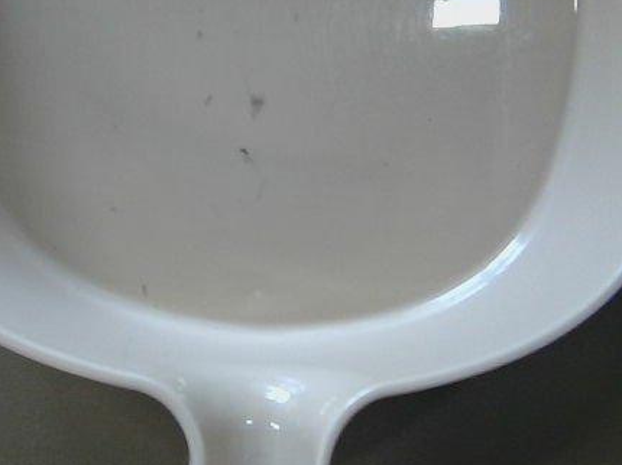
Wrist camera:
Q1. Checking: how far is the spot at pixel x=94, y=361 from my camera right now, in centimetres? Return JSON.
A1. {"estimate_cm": 17}

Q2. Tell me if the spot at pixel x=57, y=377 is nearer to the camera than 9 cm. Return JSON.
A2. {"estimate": false}

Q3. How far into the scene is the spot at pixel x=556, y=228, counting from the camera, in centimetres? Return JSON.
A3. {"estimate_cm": 22}

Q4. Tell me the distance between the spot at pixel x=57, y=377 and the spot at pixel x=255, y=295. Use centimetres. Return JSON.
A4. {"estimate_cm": 6}

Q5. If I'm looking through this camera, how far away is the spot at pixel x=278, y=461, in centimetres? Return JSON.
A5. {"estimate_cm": 17}

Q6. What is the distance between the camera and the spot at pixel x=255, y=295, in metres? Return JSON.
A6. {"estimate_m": 0.20}

